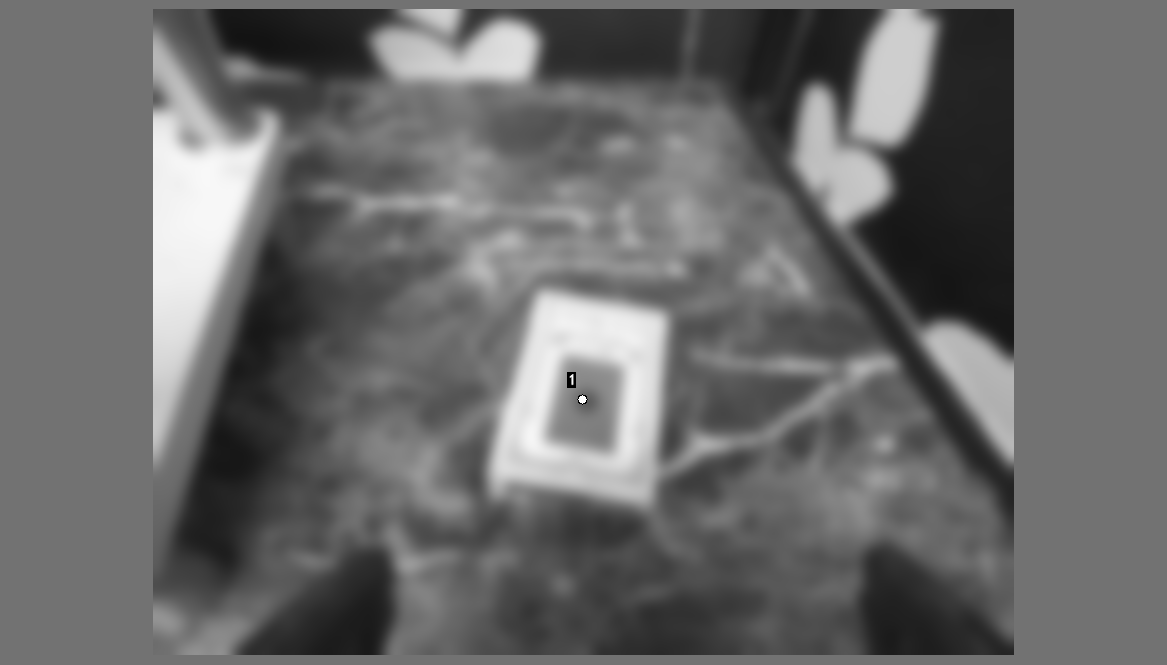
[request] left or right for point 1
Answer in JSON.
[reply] {"result": "left"}
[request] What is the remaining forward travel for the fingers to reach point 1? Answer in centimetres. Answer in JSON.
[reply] {"result_cm": 9.9}
